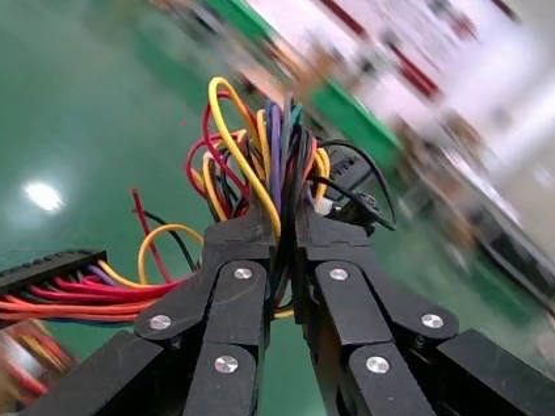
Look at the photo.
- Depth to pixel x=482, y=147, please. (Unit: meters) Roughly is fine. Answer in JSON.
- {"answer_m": 6.9}
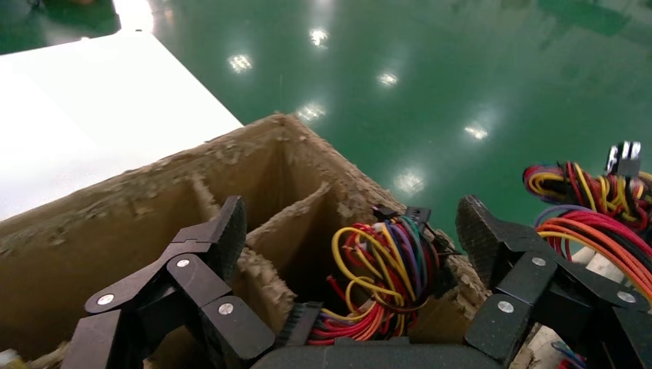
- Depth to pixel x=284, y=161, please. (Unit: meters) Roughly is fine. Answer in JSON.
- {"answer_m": 0.4}
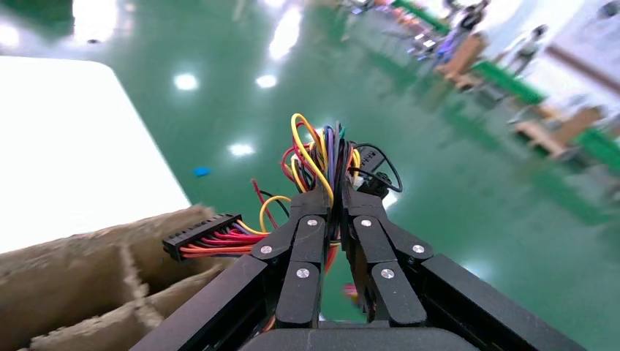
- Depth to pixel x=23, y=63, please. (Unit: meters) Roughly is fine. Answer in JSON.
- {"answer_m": 0.8}
